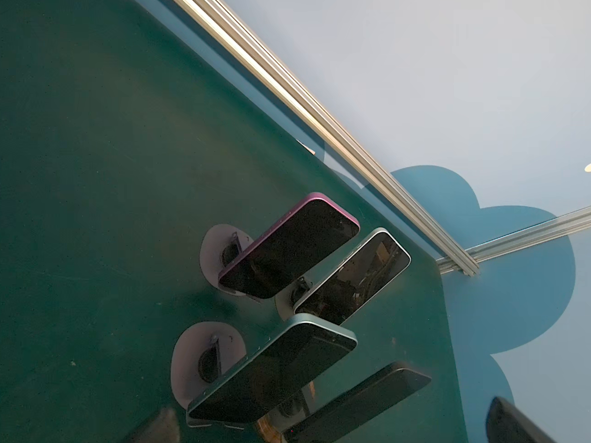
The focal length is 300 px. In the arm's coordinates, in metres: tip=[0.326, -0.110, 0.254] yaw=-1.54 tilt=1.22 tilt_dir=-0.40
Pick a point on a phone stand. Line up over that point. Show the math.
Phone stand: at (210, 347)
Where the gripper would land: (84, 437)
Offset right in the picture ≈ 0.085 m
Offset up in the picture ≈ 0.075 m
Picture right, in the arm's axes = (cos(yaw), sin(yaw)) = (cos(-1.54), sin(-1.54)) = (0.031, -1.000)
Picture up, in the arm's axes = (-sin(yaw), cos(yaw)) = (1.000, 0.031)
Move = offset right * picture right + offset up * picture up = 0.085 * (0.031, -1.000) + 0.075 * (1.000, 0.031) = (0.078, -0.083) m
New position = tip + move = (0.326, -0.110) + (0.078, -0.083) = (0.404, -0.193) m
Length of the move = sqrt(0.078^2 + (-0.083)^2) = 0.114 m
Lined up to begin with (within 0.02 m)? 0.114 >= 0.02, so no
